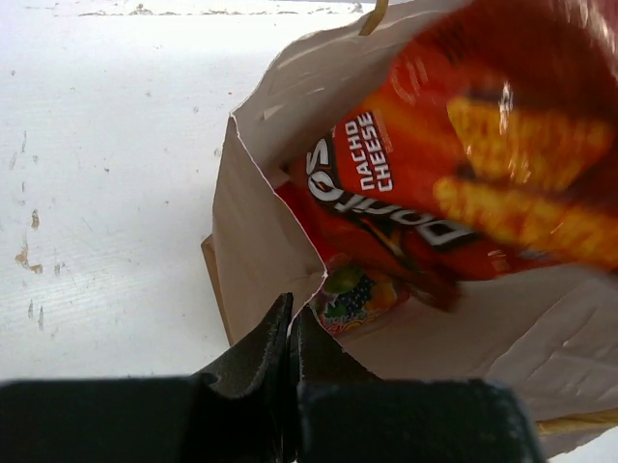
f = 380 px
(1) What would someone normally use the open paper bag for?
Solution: It is normally used for carrying groceries, snacks or other small items.
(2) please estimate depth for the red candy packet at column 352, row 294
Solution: 31.4 cm
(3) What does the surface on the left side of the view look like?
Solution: It is a white surface with scuffs, scratches and some brownish marks.
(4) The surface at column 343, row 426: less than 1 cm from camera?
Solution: nope
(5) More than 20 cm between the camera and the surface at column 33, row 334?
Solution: yep
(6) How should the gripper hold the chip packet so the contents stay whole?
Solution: Gently, without squeezing hard.
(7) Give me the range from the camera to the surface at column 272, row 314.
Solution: 11.7 cm
